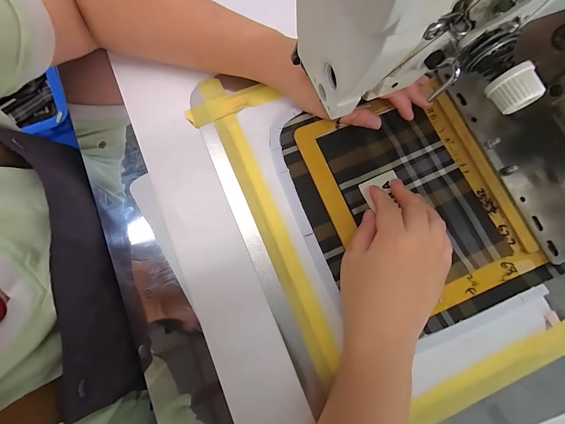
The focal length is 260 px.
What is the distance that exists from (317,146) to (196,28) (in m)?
0.16

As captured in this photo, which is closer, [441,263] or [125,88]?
[441,263]

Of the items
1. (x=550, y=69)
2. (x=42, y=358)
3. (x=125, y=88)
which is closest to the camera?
(x=42, y=358)

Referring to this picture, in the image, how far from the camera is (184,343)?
54.3 cm

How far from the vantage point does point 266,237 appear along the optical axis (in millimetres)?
255

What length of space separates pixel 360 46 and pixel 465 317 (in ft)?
0.82

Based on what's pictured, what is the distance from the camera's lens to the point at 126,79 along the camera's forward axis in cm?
28.3

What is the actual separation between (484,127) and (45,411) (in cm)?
42.8

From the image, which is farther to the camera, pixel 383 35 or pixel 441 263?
pixel 441 263

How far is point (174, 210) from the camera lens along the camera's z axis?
10.33 inches

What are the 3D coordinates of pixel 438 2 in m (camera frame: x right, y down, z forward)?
(0.057, -0.076, 0.095)

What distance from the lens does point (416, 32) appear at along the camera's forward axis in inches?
4.19

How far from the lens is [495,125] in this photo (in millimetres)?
265

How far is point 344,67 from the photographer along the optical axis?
0.14m

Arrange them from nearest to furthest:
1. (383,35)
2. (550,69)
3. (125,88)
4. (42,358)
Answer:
(383,35), (42,358), (550,69), (125,88)

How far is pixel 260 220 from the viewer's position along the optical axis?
0.848ft

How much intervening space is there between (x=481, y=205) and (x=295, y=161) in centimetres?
18.9

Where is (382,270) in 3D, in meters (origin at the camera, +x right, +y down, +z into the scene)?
(0.074, 0.044, 0.194)

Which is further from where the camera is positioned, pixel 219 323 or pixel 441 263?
pixel 219 323

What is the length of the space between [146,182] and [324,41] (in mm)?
209

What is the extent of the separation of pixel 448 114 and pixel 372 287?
0.676 feet

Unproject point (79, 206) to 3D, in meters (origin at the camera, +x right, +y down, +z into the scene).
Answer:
(-0.183, -0.004, 0.235)

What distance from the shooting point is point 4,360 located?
16.4 cm
